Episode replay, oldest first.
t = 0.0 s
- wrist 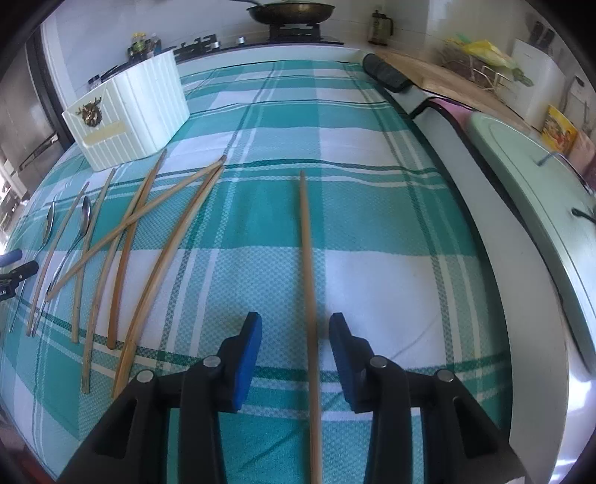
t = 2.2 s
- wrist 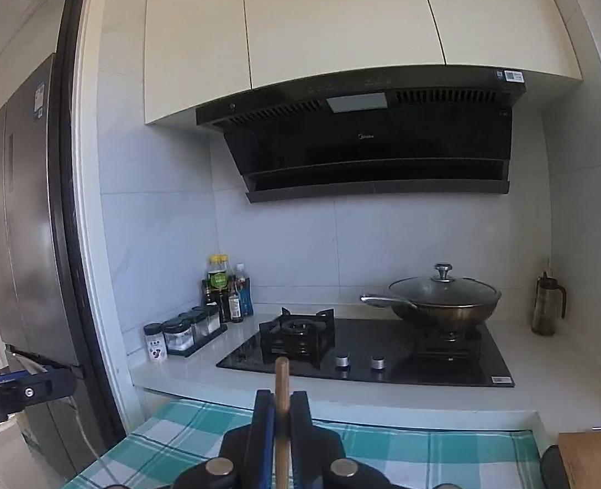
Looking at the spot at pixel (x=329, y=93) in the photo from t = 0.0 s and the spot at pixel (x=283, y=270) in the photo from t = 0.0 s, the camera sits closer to the spot at pixel (x=283, y=270) in the photo from t = 0.0 s.
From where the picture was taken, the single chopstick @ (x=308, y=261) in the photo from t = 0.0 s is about 14 centimeters away.
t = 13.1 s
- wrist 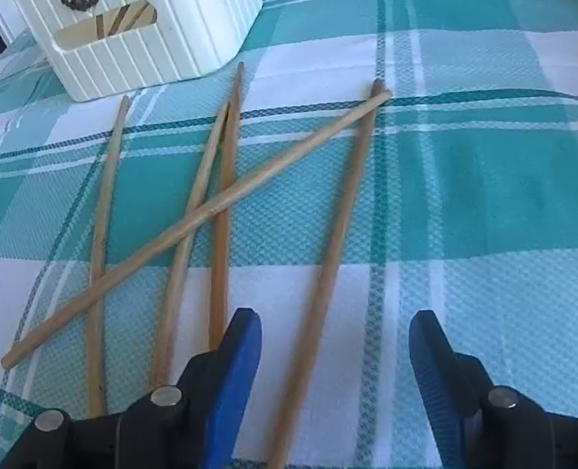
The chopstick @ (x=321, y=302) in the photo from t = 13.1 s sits 15 centimeters from the camera.
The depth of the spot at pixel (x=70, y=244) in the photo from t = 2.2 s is 75 centimeters.
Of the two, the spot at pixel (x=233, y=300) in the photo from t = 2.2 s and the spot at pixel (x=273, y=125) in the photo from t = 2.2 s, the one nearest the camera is the spot at pixel (x=273, y=125) in the photo from t = 2.2 s.
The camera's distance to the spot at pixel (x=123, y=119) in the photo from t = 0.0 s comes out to 18 centimeters.
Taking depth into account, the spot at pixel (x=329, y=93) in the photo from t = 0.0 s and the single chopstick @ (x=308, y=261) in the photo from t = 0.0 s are 32 centimeters apart.
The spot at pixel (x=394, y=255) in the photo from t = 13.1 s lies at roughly 15 centimeters from the camera.
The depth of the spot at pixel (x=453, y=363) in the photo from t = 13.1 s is 9 centimeters.
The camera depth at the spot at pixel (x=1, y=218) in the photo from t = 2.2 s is 96 centimeters.
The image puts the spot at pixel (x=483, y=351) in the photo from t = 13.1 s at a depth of 12 centimeters.
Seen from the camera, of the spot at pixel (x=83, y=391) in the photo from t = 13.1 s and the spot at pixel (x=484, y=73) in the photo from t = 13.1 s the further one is the spot at pixel (x=484, y=73) in the photo from t = 13.1 s.
